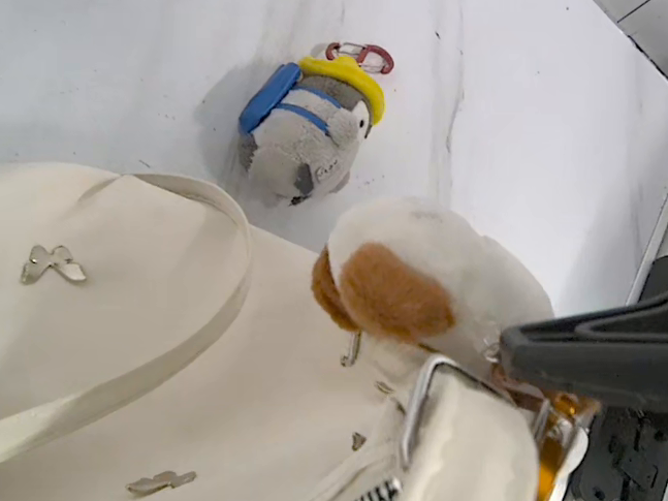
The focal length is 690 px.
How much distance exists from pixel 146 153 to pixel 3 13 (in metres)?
0.095

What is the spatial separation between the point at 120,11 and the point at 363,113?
0.147 metres

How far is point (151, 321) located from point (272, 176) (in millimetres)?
100

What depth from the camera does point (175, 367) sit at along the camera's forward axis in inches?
12.62

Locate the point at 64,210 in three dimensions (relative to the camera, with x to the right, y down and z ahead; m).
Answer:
(-0.124, -0.019, 0.350)

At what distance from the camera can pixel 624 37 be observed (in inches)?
22.34

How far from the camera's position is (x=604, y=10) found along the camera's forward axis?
24.01 inches

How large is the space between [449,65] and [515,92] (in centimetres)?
5.9

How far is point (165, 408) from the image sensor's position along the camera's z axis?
0.312 meters

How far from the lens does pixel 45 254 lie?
0.336 meters

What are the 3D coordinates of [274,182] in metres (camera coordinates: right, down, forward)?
(-0.029, -0.036, 0.389)

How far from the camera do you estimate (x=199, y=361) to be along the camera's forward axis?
1.074ft

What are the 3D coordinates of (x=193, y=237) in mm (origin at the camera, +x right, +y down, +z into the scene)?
(-65, -7, 353)

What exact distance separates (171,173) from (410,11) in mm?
206

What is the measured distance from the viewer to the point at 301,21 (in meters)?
0.449

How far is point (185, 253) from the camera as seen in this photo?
13.74 inches

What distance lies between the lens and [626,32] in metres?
0.612

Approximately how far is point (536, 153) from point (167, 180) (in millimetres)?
271
